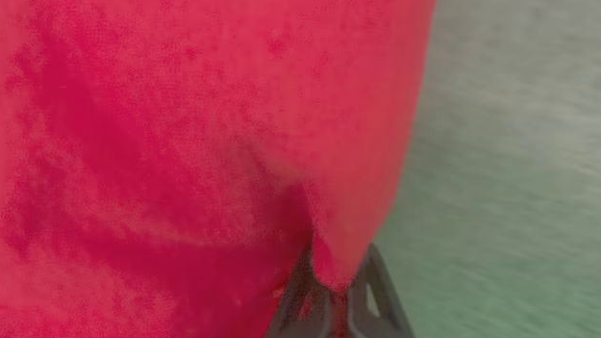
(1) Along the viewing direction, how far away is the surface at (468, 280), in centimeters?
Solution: Approx. 11.2cm.
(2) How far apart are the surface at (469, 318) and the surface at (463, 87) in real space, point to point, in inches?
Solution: Approx. 2.2in.
